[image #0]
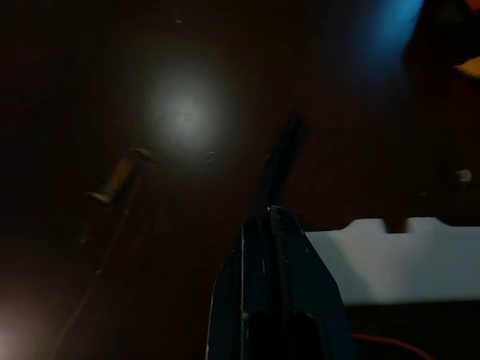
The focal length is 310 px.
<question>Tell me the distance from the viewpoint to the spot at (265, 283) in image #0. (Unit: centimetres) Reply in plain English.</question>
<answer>Maybe 7.0 cm.</answer>
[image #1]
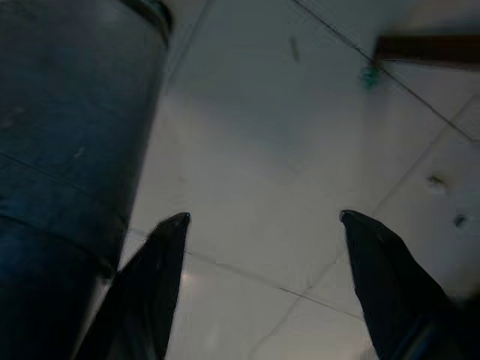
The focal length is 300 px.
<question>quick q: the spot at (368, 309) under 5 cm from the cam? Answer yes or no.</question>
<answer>No</answer>
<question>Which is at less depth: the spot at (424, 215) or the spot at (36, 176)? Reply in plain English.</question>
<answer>Looks like the spot at (36, 176).</answer>
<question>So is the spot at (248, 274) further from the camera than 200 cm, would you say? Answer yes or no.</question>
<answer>No</answer>
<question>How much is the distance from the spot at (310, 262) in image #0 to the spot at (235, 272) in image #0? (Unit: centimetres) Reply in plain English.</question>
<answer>Just about 1.9 cm.</answer>
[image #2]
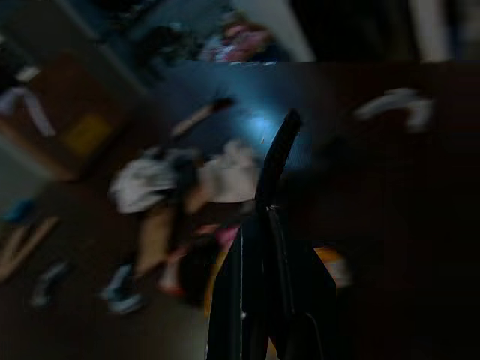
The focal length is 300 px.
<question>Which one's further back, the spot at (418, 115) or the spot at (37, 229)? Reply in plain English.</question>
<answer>The farther one is the spot at (37, 229).</answer>
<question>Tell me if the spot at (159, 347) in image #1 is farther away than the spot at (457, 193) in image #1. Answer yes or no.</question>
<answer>No</answer>
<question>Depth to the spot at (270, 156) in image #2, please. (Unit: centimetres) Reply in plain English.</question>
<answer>Depth: 10.4 cm.</answer>
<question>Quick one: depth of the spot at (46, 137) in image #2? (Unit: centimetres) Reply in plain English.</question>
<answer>Maybe 66.2 cm.</answer>
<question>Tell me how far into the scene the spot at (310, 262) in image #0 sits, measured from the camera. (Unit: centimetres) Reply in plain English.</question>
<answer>Maybe 7.6 cm.</answer>
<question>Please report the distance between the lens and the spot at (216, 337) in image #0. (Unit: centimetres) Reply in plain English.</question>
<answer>About 6.3 cm.</answer>
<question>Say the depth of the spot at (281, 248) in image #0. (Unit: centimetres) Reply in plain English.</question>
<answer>8.0 cm, roughly.</answer>
